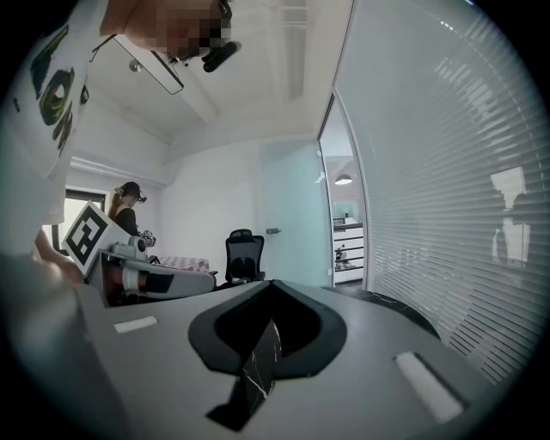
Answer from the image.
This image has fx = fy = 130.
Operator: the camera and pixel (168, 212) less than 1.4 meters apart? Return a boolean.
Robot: false
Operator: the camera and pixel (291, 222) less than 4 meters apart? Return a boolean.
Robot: true
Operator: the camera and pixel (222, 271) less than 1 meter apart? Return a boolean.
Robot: false
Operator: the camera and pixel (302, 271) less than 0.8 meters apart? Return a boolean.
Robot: false
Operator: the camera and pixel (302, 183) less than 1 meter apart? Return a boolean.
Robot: false
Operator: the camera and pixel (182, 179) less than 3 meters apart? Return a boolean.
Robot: true
